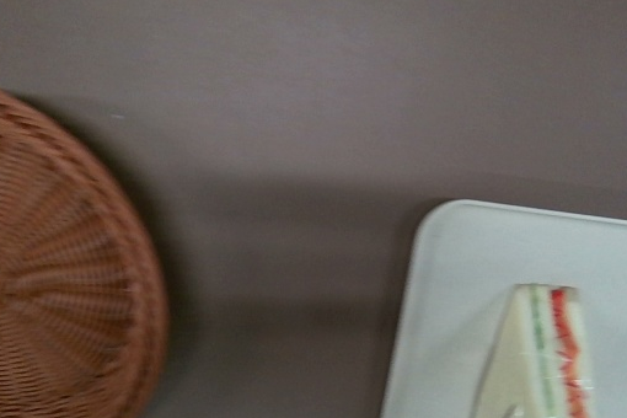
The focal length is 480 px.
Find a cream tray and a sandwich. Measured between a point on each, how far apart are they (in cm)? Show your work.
Cream tray: at (451, 348), depth ≈ 39.5 cm
Sandwich: at (545, 392), depth ≈ 33.4 cm
Gap across the image ≈ 5.4 cm
Depth gap = 39.5 - 33.4 = 6.1 cm
Straight-line distance = sqrt(gap across the image^2 + depth gap^2) = sqrt(5.4^2 + 6.1^2) = 8.1 cm
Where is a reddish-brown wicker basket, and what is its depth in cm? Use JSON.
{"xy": [21, 276], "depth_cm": 35.7}
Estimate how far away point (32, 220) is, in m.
0.34
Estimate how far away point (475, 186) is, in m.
0.36
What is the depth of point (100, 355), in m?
0.38
